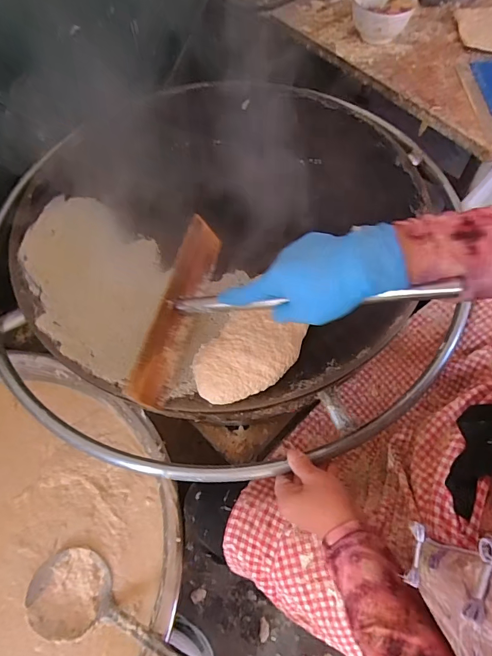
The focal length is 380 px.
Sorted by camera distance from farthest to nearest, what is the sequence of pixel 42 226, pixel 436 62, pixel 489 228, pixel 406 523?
pixel 436 62
pixel 42 226
pixel 406 523
pixel 489 228

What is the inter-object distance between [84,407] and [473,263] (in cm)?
60.3

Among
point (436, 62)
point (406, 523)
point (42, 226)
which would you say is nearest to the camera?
point (406, 523)

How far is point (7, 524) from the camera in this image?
22.76 inches

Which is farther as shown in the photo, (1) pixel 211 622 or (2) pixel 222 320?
(1) pixel 211 622

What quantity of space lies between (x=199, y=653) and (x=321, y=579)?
1.373 feet

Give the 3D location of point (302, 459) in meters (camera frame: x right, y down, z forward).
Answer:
(0.062, 0.145, 0.410)

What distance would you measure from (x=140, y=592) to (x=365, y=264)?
0.52 m

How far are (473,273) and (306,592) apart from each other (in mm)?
363

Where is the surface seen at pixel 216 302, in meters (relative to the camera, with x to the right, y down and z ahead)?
(-0.031, -0.027, 0.422)

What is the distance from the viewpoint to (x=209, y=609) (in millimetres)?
793

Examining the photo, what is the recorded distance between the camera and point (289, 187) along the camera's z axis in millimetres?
387

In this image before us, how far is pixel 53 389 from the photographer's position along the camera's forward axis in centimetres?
66.6

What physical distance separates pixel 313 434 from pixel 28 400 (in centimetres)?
37.3

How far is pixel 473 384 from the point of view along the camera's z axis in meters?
0.50

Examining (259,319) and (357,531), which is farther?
(259,319)

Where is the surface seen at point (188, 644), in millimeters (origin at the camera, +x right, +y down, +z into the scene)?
(-99, 550, 644)

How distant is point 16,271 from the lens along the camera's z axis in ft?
1.78

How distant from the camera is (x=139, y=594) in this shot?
51.8 cm

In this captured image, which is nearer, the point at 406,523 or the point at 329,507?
the point at 329,507

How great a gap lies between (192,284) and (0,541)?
18.83 inches

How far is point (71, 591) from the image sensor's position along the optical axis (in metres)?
0.54

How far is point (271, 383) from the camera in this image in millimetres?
422
